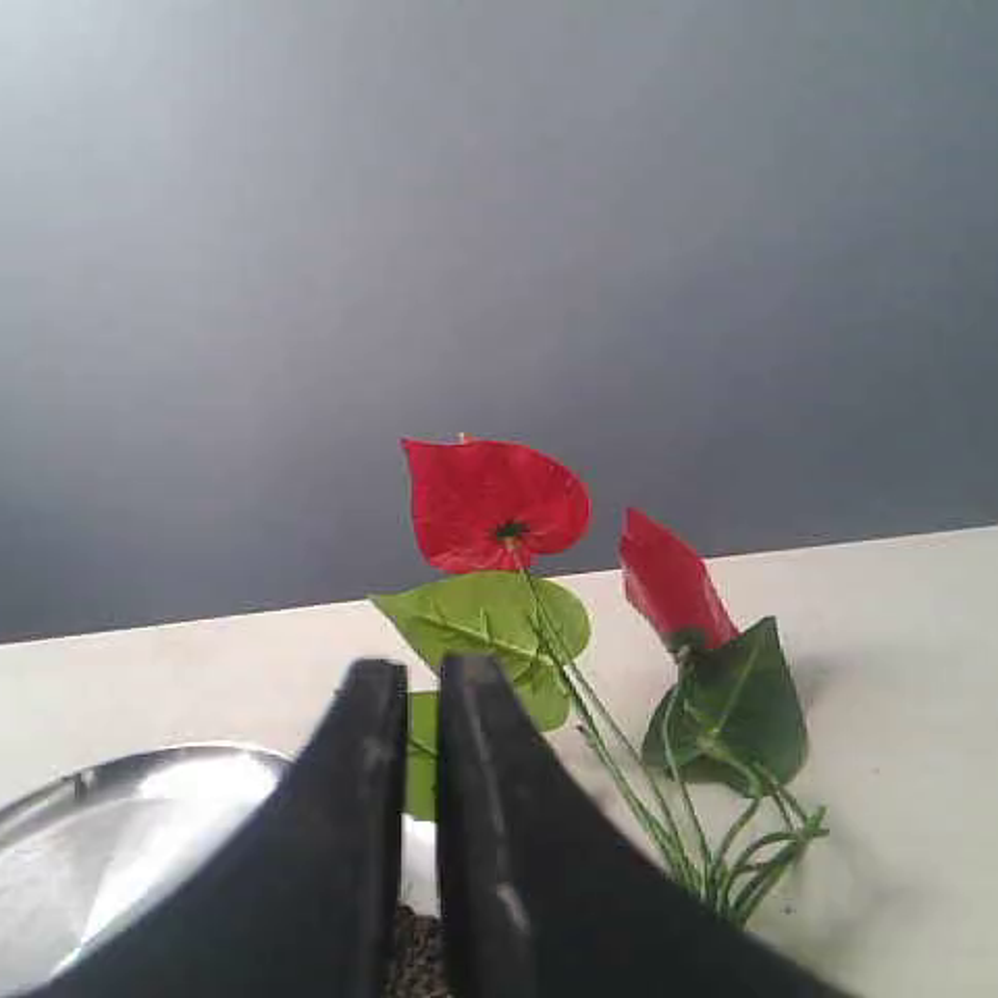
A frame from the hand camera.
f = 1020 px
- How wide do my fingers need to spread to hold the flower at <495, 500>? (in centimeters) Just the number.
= 9
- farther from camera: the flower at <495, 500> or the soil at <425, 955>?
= flower
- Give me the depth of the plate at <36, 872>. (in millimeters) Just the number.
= 542
